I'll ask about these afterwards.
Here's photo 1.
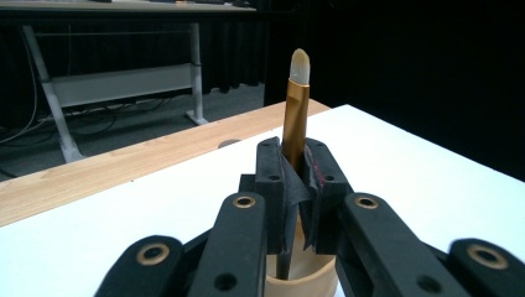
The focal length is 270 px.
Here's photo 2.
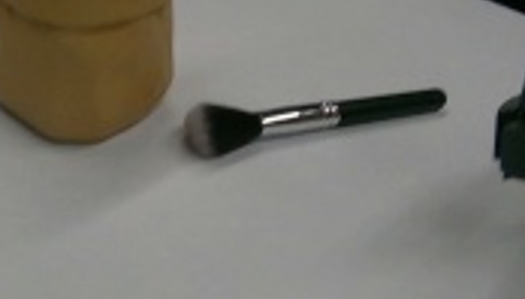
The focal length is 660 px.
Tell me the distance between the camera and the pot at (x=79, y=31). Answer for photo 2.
10 inches.
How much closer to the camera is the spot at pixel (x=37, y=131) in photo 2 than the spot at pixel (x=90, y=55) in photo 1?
42 inches.
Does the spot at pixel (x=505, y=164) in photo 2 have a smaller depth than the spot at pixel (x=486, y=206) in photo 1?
Yes.
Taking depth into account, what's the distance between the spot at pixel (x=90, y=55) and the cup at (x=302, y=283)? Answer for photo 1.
63 inches.
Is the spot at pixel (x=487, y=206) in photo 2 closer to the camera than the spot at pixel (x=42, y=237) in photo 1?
No.
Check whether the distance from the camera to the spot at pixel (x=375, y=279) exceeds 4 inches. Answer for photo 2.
Yes.
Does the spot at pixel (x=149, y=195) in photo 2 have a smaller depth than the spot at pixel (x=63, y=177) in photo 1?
Yes.
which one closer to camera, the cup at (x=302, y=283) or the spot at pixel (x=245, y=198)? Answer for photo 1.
The spot at pixel (x=245, y=198).
